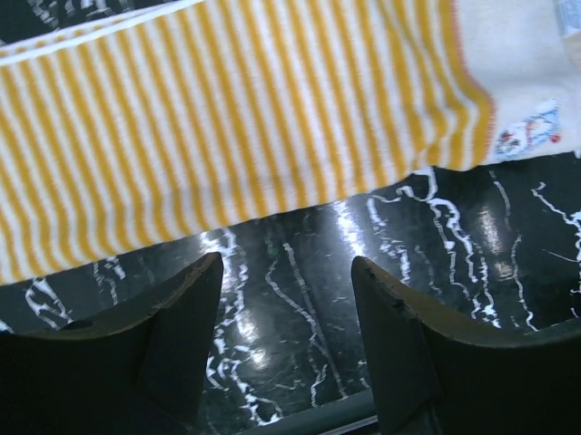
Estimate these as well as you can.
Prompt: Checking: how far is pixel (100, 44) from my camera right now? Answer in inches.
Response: 10.5

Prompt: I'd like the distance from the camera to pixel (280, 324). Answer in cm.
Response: 30.6

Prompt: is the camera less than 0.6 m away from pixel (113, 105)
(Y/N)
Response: Y

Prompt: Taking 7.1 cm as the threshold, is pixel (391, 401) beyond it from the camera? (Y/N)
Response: Y

